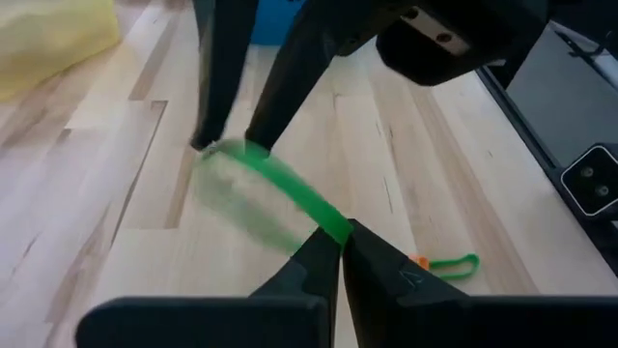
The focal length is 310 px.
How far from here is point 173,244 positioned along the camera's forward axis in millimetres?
225

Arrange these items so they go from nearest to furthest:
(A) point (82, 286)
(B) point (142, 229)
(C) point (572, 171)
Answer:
(A) point (82, 286), (B) point (142, 229), (C) point (572, 171)

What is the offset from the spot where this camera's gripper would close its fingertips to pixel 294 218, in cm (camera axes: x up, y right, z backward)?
(-1.3, -2.4, -13.3)

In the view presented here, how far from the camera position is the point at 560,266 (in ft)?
0.743

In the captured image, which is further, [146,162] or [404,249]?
[146,162]

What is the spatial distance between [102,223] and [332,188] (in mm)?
179

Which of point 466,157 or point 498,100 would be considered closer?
point 466,157

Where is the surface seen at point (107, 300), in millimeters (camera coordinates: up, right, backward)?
(-79, -131, -198)

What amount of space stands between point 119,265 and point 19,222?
0.296 ft

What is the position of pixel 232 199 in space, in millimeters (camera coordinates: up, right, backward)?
(-18, -64, -252)

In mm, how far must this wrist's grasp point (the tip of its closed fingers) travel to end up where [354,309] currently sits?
30

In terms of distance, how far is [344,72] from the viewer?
0.380 meters

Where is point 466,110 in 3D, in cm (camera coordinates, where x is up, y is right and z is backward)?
(7.3, 17.1, -34.3)

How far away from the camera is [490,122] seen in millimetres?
331

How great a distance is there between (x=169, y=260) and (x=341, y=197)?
0.448 feet

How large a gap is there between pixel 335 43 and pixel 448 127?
26.7 centimetres

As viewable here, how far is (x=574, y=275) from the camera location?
0.728ft

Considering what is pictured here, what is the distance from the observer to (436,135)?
1.026 ft

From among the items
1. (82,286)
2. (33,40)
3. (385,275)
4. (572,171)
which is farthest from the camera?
(33,40)

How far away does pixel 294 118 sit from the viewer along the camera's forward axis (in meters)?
0.319

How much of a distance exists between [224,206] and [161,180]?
6.2 cm

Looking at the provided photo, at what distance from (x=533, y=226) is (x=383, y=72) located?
0.762ft

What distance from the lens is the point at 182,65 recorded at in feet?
1.221

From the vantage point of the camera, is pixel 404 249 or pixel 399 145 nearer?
pixel 404 249

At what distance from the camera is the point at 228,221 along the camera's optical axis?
23.8 cm

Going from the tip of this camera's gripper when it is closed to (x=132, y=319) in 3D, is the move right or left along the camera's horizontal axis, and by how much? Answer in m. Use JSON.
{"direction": "left", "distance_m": 0.031}

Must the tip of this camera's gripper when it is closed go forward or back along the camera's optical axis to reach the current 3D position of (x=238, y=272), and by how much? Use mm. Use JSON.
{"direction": "forward", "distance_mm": 104}
